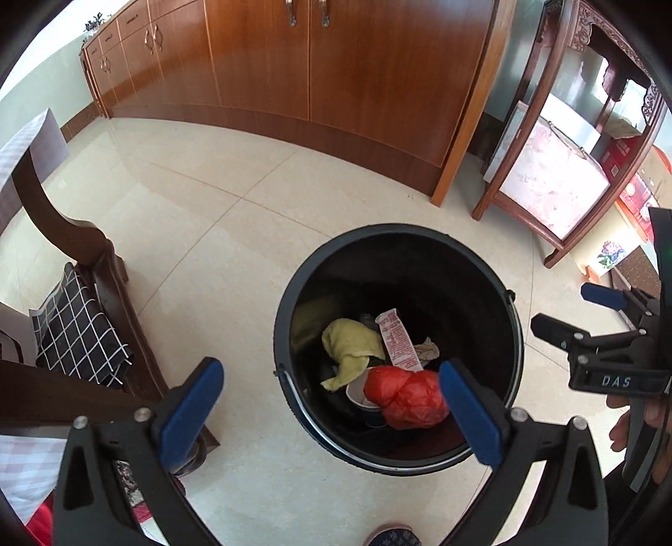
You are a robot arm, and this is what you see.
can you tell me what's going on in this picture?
a gripper with blue-padded jaws is held over a black bucket with a few items inside, on a tiled floor with wooden furniture around it.
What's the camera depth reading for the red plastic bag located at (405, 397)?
262 millimetres
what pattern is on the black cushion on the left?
white grid lines
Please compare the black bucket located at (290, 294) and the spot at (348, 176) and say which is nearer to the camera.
the black bucket located at (290, 294)
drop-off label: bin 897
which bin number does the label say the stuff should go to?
it should go to bin 897.
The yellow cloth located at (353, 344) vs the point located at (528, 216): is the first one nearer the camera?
yes
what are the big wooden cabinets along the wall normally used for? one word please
storage
